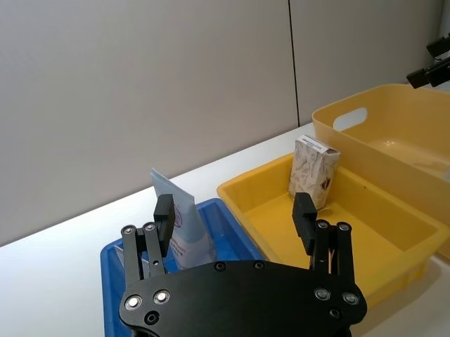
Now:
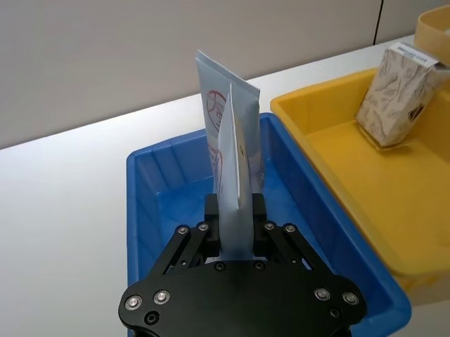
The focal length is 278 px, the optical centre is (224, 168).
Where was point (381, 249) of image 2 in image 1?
hidden
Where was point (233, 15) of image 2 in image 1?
[182, 119]
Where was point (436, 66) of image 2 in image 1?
[327, 151]
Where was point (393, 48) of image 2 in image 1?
[299, 139]
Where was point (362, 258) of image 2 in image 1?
hidden
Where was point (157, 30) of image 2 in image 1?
[120, 138]
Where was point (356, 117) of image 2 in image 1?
[288, 190]
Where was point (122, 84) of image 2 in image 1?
[91, 184]
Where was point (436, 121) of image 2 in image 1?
[342, 188]
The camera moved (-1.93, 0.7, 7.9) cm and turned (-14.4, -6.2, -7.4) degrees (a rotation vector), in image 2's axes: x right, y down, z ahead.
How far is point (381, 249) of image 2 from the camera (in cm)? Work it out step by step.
Same point in image 1: hidden, so can't triangulate
Depth ≈ 19.1 cm
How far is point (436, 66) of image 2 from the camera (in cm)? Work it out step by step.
Same point in image 1: (327, 151)
Lens distortion: small
Without the rotation = (327, 151) rotated by (14.4, 6.2, 7.4) degrees = (375, 93)
Disparity in x = 375 - 436 = -61 px
Pixels from centre = 375 - 224 = 151 px
Depth = (focal length · move right - pixels from centre · move ahead) / disparity = (278 · (-1.93) - 151 · 7.9) / (-61) = (-536.54 - 1192.9) / (-61) = -1729.44 / (-61) = 28.4 cm
